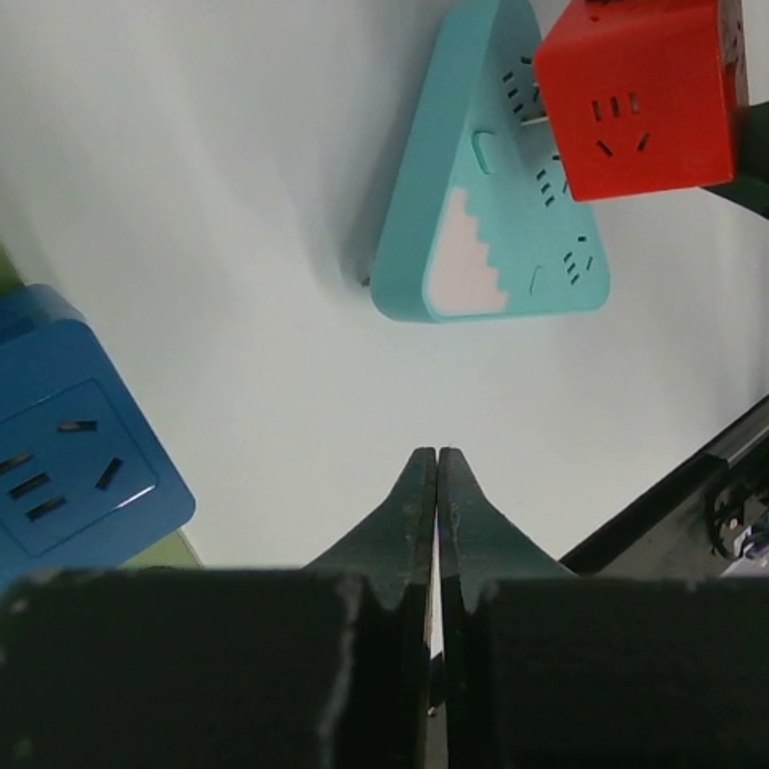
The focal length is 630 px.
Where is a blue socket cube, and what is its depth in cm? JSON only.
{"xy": [37, 465], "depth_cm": 13.5}
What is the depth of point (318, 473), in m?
0.282
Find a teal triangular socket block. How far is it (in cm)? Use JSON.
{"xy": [470, 241], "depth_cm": 24.4}
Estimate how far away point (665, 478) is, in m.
0.471
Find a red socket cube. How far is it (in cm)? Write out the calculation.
Pixel: (638, 96)
Endpoints: (545, 106), (732, 81)
Apparent span = √((732 − 545)² + (106 − 81)²) = 189 px
Actual span ≈ 5.9 cm
Depth = focal length × actual span ÷ apparent span = 630 × 5.9 ÷ 189 = 19.7 cm
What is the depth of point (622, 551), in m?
0.457
